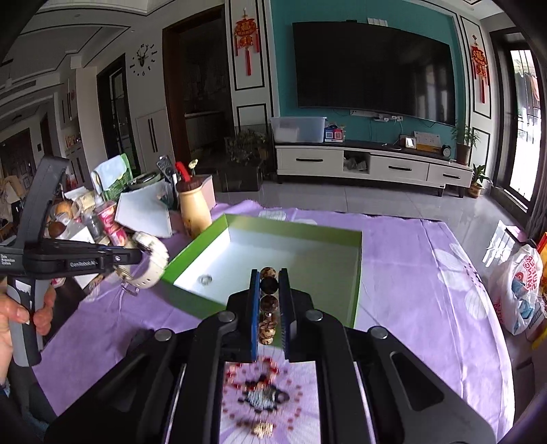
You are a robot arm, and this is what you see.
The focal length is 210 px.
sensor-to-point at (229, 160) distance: 7 feet.
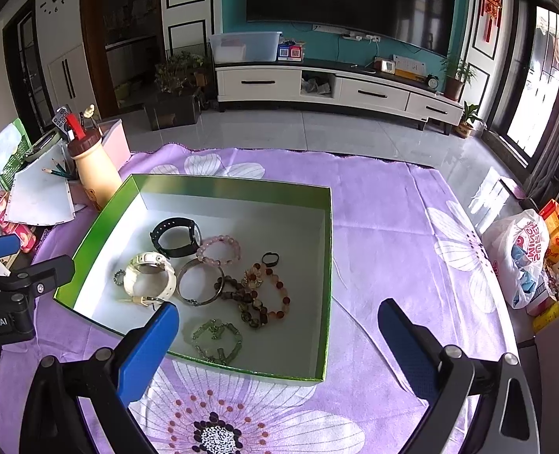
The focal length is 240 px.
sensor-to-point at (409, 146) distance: 5 feet.
